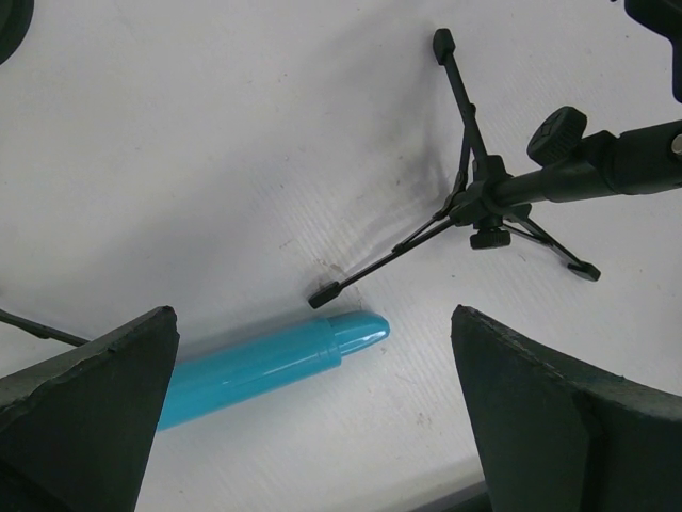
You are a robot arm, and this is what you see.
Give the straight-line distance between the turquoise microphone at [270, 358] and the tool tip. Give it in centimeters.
~13.7 cm
